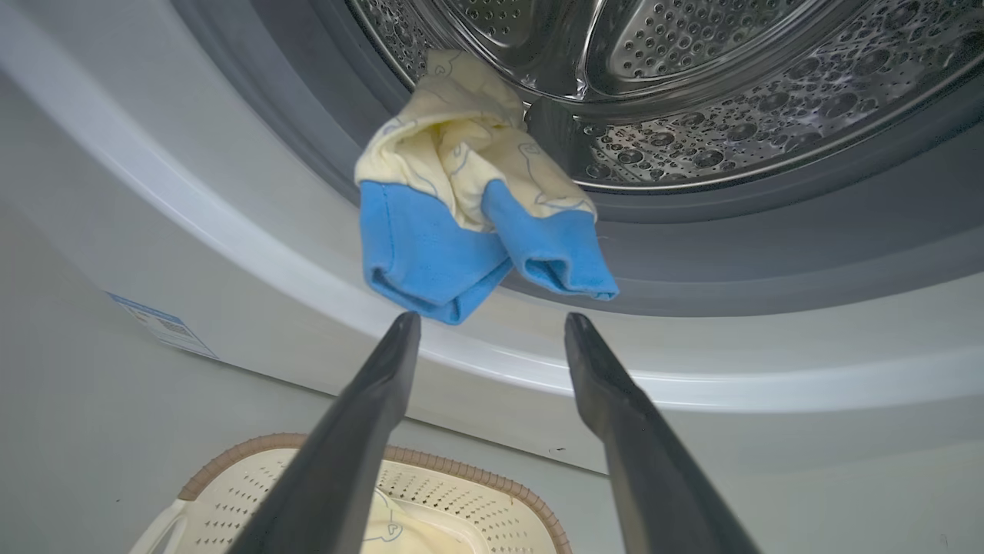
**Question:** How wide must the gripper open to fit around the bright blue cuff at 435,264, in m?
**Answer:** 0.042 meters

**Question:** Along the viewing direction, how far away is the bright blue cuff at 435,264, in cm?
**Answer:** 14.3 centimeters

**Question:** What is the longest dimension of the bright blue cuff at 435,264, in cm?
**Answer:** 6.0 centimeters

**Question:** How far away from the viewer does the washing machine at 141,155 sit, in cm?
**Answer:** 16.7 centimeters

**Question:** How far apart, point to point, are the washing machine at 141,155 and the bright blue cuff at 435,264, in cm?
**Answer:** 15.0 centimeters

